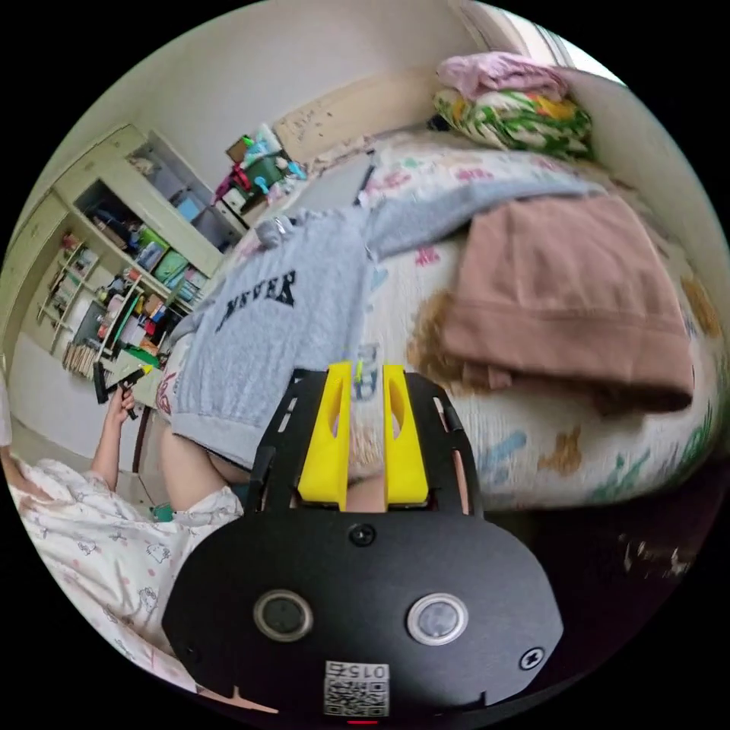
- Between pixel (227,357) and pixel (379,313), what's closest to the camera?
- Pixel (379,313) is the nearer one.
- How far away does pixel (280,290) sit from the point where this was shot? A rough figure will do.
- Estimated at 0.49 m.
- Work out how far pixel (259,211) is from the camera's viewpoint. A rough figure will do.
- The camera is 1.57 m from pixel (259,211).
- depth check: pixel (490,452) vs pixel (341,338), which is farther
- Pixel (341,338) is the farther one.
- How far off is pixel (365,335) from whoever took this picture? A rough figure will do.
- Close to 0.36 m.
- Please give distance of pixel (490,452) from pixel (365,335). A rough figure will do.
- Roughly 0.26 m.
